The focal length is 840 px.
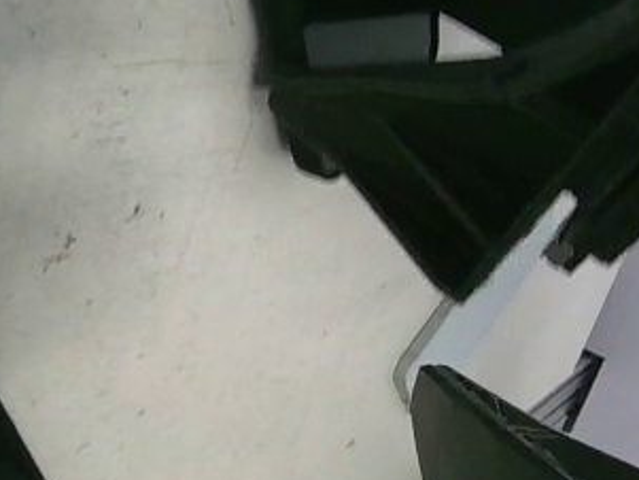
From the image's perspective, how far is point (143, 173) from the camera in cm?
22.8

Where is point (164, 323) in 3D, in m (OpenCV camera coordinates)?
(-0.050, 0.027, 0.265)

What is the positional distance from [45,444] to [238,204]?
0.316ft

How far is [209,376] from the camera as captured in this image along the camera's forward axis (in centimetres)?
29.9

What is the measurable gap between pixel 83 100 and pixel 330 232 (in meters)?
0.144

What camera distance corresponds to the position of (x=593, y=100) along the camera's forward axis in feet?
0.618

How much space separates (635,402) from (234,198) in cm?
69.1

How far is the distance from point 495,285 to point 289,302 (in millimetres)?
204

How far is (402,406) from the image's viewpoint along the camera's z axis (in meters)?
0.480

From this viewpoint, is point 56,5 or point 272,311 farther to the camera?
point 272,311

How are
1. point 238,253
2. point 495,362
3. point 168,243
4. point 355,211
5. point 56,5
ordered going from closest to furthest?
point 56,5 → point 168,243 → point 238,253 → point 355,211 → point 495,362

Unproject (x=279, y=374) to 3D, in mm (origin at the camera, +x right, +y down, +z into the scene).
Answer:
(-17, 56, 343)

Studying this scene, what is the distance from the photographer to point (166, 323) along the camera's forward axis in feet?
0.871

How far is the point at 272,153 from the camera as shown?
0.900 ft

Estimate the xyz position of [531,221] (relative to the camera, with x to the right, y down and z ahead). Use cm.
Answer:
(5.1, -0.4, 21.0)

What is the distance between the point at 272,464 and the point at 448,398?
25.9 cm

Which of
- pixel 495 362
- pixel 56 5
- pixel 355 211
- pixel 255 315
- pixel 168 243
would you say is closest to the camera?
pixel 56 5

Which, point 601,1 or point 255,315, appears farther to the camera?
point 255,315

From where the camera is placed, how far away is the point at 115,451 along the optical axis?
0.893 feet

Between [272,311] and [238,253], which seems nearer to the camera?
[238,253]

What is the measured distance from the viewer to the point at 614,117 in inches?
7.09

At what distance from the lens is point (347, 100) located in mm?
227
